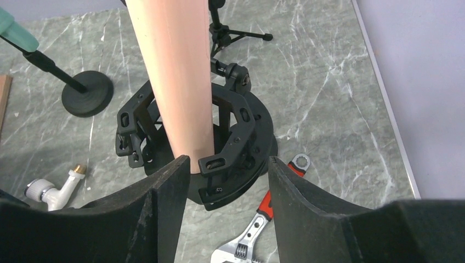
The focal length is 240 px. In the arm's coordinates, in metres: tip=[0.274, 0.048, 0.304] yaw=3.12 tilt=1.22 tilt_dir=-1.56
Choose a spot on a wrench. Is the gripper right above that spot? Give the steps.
Wrench: pixel (234, 252)
Spot straight below the gripper: (227, 160)
Offset right in the image ≈ -0.025 m (as if seen from straight overhead; perspective puts the point's pixel right of the landing spot)
Offset up in the image ≈ -0.089 m
Image right, in the arm's axes = (cos(yaw), sin(yaw)) = (cos(3.12), sin(3.12)) = (-1.000, 0.022)
Image up, in the arm's axes = (-sin(yaw), cos(yaw)) = (-0.022, -1.000)
Move = offset right × image right + offset up × image up = -0.025 × (-1.000, 0.022) + (-0.089) × (-0.022, -1.000) = (0.027, 0.088) m
Target = tip + move = (0.274, 0.048) + (0.027, 0.088) = (0.301, 0.136) m
Distance to move = √(0.027² + 0.088²) = 0.092 m
Lined up (within 0.02 m)? 0.092 ≥ 0.02, so no
